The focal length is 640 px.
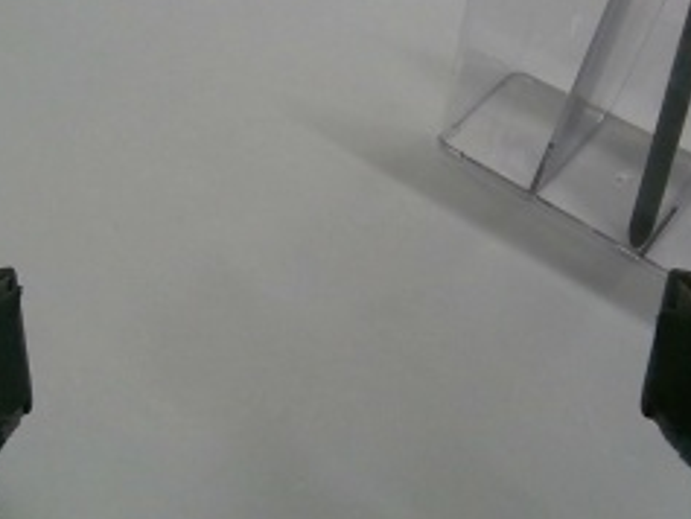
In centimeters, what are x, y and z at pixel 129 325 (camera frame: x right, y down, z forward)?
(-7.3, 2.2, 20.7)

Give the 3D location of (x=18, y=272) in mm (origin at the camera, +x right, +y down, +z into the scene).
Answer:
(-118, 5, 217)

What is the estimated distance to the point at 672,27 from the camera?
16.7 centimetres

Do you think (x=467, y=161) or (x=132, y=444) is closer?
(x=132, y=444)

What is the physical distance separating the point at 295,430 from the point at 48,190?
13.7 cm

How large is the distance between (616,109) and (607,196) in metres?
0.049

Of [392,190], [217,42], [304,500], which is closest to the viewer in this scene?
[304,500]

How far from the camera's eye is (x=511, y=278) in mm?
223

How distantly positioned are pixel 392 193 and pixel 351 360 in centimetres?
7.0

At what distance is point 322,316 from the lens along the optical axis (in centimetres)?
21.2

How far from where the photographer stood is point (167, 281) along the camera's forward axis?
21.7 centimetres

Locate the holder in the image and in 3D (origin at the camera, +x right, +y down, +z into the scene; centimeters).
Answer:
(663, 132), at (8.8, -3.6, 18.8)

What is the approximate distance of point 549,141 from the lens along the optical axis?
0.219 m

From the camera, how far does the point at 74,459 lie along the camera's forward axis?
18.1cm

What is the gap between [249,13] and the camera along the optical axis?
30.4 cm

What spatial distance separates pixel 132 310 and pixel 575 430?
144 millimetres

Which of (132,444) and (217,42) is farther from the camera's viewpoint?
(217,42)

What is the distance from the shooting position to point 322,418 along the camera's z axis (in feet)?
0.631
